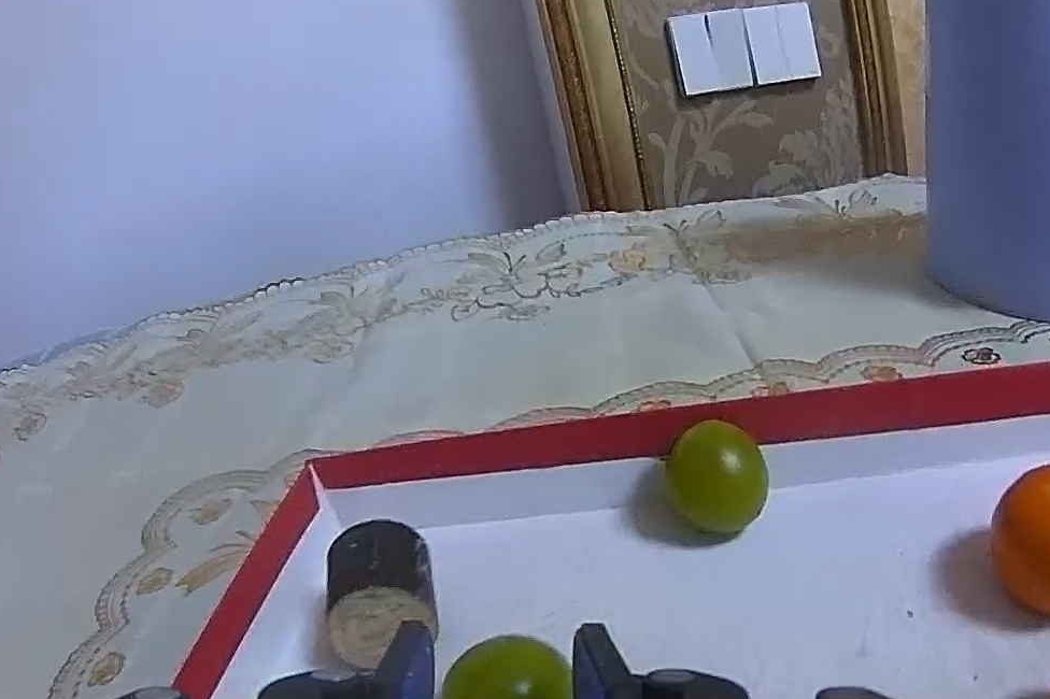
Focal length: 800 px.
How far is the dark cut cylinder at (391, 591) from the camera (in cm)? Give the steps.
Physical span ≈ 3.1 cm
Opposite edges: (327, 599), (432, 587)
Span in the image = √((432 − 327)² + (599 − 587)²) = 106 px
Depth = focal length × physical span ÷ span in the image = 800 × 3.1 ÷ 106 = 23.4 cm
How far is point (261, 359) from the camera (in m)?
0.496
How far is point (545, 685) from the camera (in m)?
0.185
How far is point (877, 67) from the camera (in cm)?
79.0
